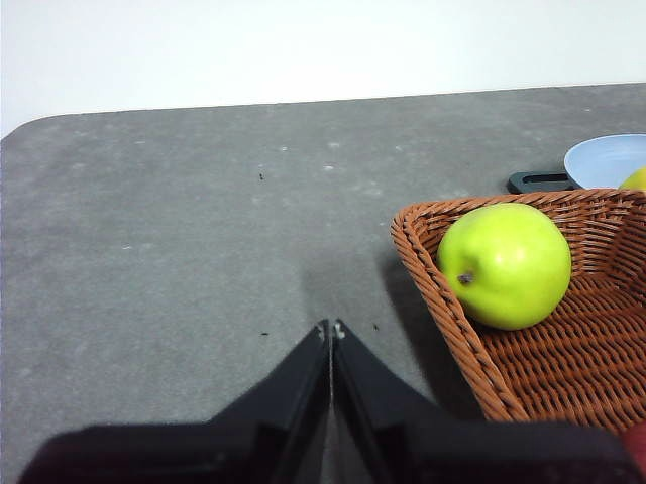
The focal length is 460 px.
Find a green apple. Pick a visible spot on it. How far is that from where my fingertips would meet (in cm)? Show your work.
Where the fingertips would meet: at (330, 335), depth ≈ 13.3 cm
Green apple: at (503, 254), depth ≈ 24.1 cm
Ahead = object depth - fingertip depth = 24.1 - 13.3 = 10.8 cm
Right of the fingertips ≈ 9.0 cm
Down from the fingertips ≈ -2.1 cm
Total distance = sqrt(ahead^2 + right^2 + down^2) = sqrt(10.8^2 + 9.0^2 + (-2.1)^2) = 14.2 cm
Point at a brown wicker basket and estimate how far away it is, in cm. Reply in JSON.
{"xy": [572, 367], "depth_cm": 25.7}
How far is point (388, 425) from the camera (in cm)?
7.2
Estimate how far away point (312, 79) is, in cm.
71.7
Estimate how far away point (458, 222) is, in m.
0.272
